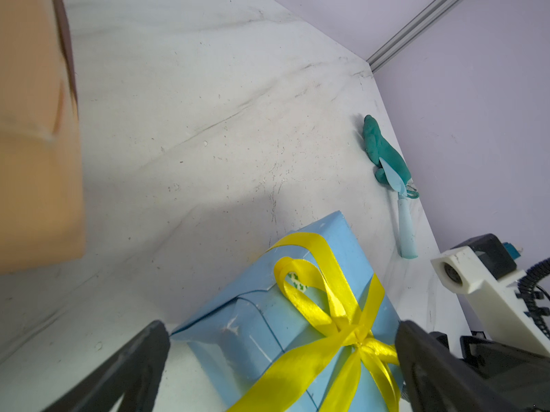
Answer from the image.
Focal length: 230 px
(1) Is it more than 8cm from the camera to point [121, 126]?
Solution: Yes
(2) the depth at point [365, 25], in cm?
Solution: Close to 55.0cm.
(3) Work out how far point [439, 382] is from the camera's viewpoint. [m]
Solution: It's about 0.072m away.
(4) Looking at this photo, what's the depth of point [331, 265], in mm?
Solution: The depth is 166mm.
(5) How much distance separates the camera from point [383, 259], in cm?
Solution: About 37.1cm.
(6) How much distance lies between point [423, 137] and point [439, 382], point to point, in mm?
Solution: Roughly 677mm.
